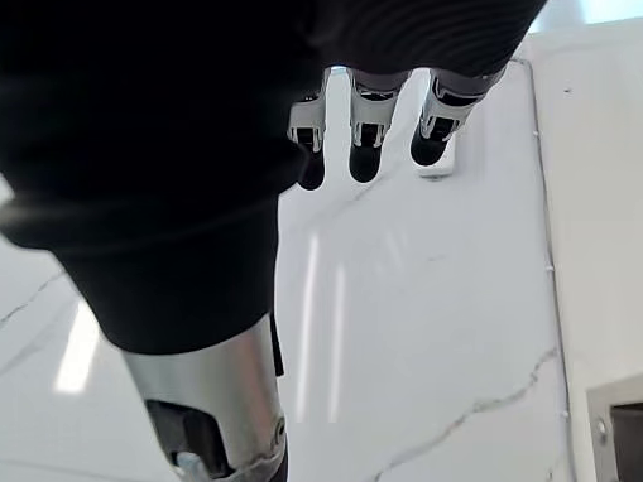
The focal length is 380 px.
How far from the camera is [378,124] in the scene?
18.1 cm

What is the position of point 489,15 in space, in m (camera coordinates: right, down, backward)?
(0.032, -0.043, -0.074)

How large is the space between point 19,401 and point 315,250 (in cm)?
58.5

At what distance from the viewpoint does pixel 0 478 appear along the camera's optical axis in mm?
605

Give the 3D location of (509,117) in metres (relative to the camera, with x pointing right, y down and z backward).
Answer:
(0.347, -0.227, -0.713)

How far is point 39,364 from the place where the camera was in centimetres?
67.0

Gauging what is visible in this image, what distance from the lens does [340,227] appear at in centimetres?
73.9

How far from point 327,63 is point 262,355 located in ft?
0.20

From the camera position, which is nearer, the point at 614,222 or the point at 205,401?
the point at 205,401

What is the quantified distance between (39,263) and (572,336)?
956 millimetres

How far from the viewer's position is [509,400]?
21.37 inches

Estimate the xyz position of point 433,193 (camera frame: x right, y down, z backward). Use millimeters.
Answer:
(207, -86, -703)

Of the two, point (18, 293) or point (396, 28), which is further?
point (18, 293)

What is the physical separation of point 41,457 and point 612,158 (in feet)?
3.06

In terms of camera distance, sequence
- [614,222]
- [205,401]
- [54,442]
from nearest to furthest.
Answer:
1. [205,401]
2. [614,222]
3. [54,442]

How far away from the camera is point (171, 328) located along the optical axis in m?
0.07

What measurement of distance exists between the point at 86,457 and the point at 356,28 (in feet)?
2.43

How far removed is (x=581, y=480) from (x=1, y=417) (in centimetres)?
91.4

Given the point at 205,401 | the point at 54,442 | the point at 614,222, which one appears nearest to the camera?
the point at 205,401

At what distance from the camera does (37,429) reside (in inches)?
24.55

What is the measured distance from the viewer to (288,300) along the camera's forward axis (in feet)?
2.33

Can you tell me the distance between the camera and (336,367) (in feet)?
2.07

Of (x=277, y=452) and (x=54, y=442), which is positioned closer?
(x=277, y=452)
